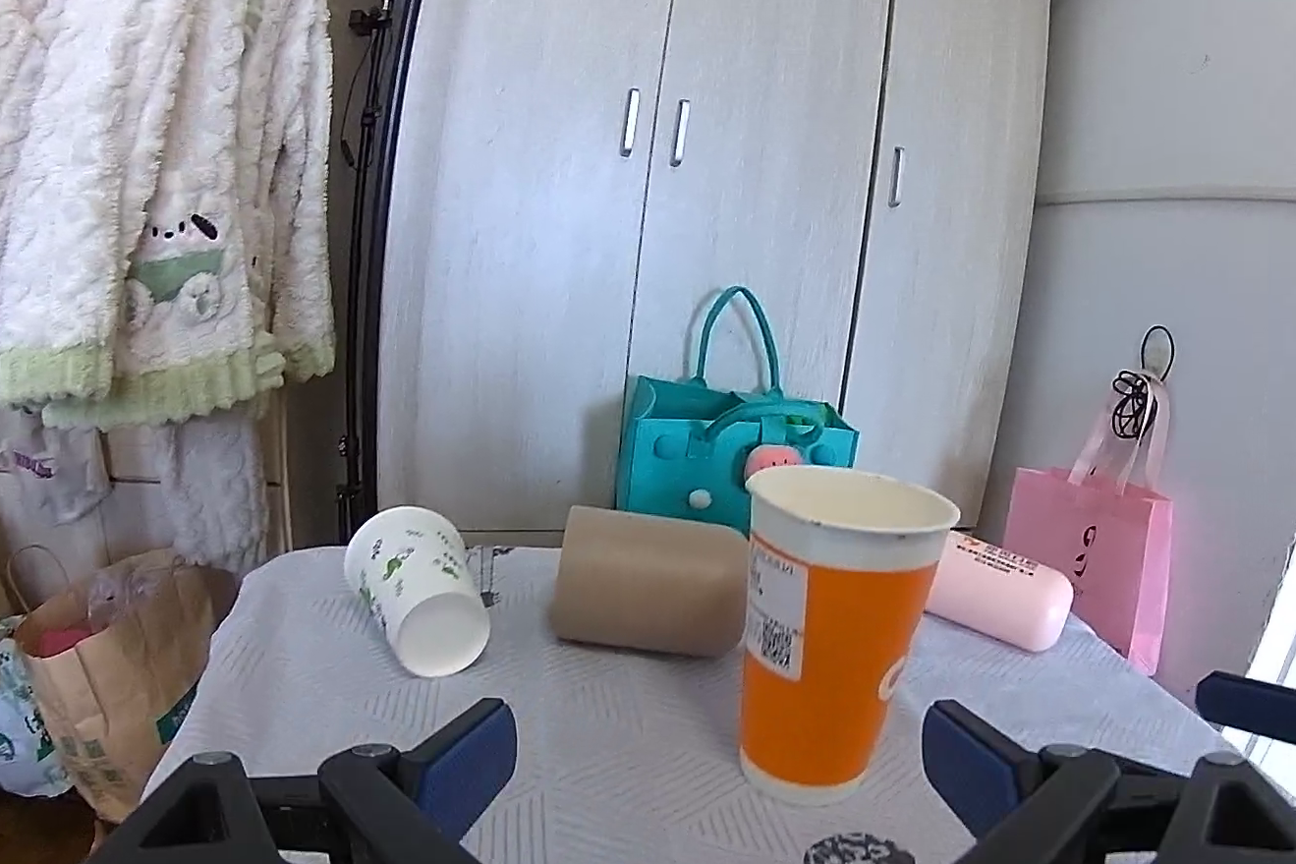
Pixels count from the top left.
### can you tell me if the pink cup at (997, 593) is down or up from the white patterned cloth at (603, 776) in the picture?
Up

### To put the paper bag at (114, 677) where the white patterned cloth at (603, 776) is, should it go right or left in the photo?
Right

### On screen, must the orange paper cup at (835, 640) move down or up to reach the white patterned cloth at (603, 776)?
Down

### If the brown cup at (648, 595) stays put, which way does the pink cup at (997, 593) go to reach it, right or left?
Left

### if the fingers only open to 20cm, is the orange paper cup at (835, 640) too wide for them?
No

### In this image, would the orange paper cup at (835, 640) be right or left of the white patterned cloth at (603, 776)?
Right

